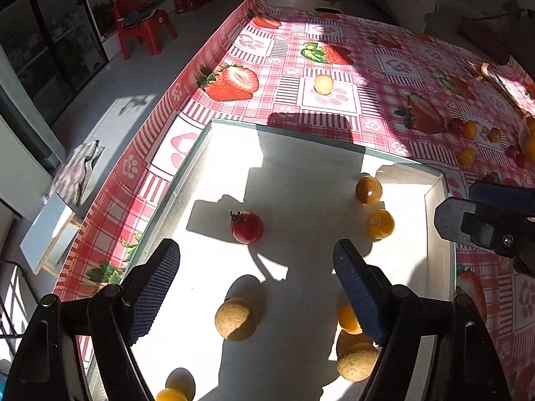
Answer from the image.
Measuring sideways from the yellow fruit seen at column 367, row 188, which edge of the frame, right or left, could a ruler reach only in the longest distance?
1: left
2: right
1
A vertical partition drawn in the image halfway between the red cherry tomato seen at column 245, row 225 and the yellow fruit seen at column 367, row 188 splits the picture in two. Which part holds the yellow fruit seen at column 367, row 188: right or left?
1: right
2: left
1
